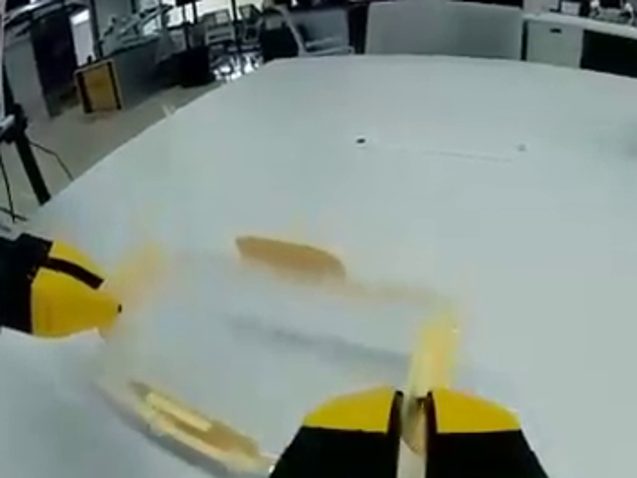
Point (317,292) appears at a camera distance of 27.8 centimeters.
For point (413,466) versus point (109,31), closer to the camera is point (413,466).
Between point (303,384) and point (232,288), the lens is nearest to point (303,384).
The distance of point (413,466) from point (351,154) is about 37.7 centimeters.
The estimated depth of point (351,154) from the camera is 46.9 centimeters.
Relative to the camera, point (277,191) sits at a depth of 42.1 centimeters.
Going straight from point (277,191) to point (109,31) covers 509.5 centimeters.
